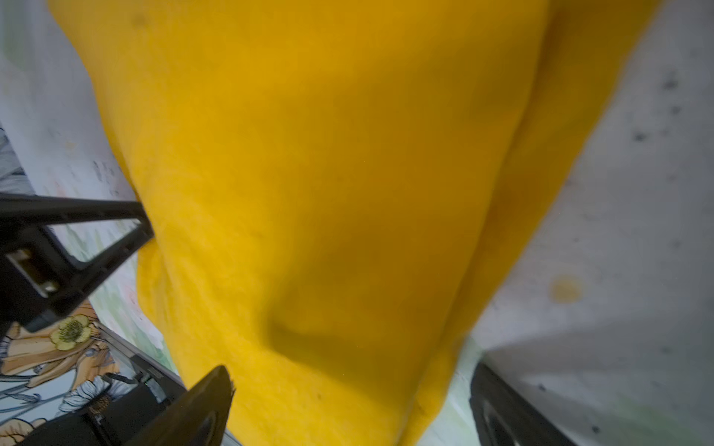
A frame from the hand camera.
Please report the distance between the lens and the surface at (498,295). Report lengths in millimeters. In camera coordinates, the surface at (498,295) has a depth of 82 millimeters.
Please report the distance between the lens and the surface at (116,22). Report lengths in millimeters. In camera coordinates, the surface at (116,22) has a depth of 99 millimeters.
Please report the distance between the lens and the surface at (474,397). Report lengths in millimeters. In camera coordinates, the surface at (474,397) has a depth of 89 millimeters.
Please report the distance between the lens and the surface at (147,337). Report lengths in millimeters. In camera coordinates, the surface at (147,337) has a depth of 343 millimeters.
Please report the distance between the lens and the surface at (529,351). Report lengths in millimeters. In camera coordinates, the surface at (529,351) has a depth of 82 millimeters.
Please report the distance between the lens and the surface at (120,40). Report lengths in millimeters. In camera coordinates, the surface at (120,40) has a depth of 100 millimeters.
